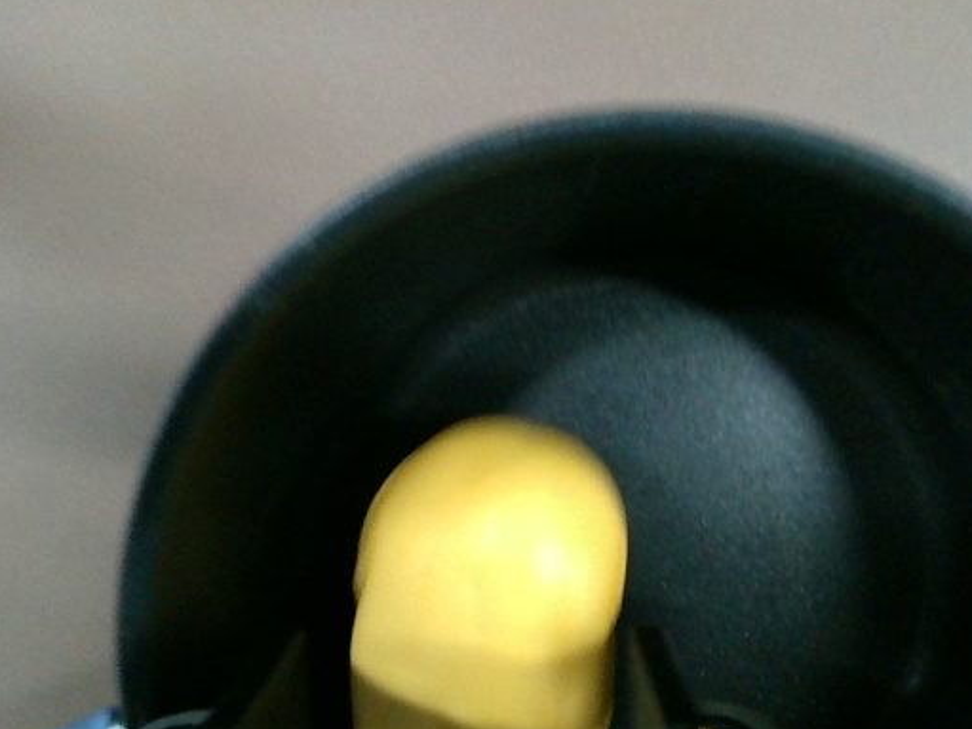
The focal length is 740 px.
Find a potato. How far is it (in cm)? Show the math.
Position in the image: (489, 604)
Edge pixels: (356, 610), (615, 637)
Apparent size = √((615 - 356)² + (637 - 610)²) = 260 px
Physical size ≈ 5.3 cm
Depth = focal length × physical size / apparent size = 740 × 5.3 / 260 = 15.1 cm
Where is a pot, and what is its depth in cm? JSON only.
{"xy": [759, 503], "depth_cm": 18.7}
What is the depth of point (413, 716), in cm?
14.5
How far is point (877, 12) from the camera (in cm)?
18.1
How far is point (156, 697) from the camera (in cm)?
13.0
